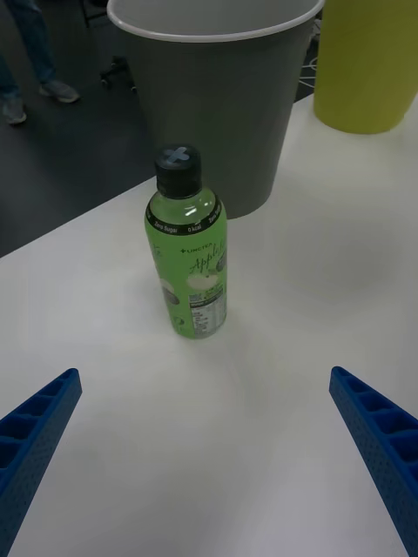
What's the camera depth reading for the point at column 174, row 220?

23.5 cm

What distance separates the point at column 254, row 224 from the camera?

46.2 cm

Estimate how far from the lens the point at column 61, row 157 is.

180.5 cm

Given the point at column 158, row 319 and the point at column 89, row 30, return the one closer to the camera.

The point at column 158, row 319

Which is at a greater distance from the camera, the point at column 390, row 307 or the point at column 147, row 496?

The point at column 390, row 307

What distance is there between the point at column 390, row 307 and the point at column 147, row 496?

30.9 cm

